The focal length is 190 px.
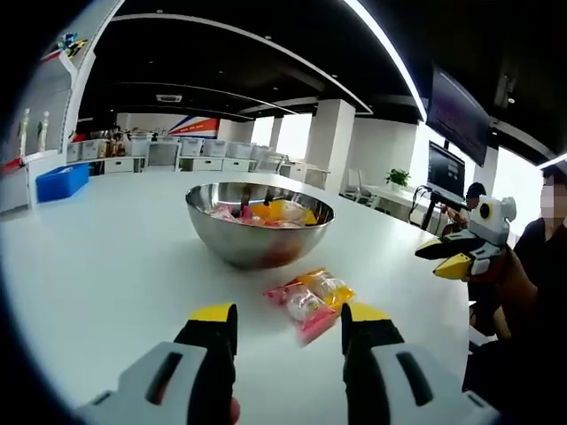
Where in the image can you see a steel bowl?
(258, 223)

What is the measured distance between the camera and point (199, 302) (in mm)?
165

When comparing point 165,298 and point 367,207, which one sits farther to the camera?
point 367,207

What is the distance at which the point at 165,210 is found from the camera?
1.203 feet

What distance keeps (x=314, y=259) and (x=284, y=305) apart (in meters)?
0.123

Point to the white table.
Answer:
(105, 266)

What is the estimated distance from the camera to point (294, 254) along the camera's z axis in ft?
0.656

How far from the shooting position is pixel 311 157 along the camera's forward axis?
14.916ft

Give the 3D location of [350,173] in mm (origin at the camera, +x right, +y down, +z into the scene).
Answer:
(1135, -799, 3309)

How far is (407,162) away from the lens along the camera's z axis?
3796mm

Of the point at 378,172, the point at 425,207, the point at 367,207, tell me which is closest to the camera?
the point at 367,207

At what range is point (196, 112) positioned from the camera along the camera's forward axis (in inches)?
228.77

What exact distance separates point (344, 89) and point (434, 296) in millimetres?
4238

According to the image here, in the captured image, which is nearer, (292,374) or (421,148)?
(292,374)

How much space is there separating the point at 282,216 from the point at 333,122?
14.574 feet

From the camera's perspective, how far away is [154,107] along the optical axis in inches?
183.02

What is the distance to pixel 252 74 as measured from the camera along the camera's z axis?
326.0 cm

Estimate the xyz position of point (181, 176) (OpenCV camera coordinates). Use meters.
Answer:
(-0.497, -0.179, 0.741)

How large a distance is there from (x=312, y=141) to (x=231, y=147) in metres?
2.679

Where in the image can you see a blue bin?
(62, 181)
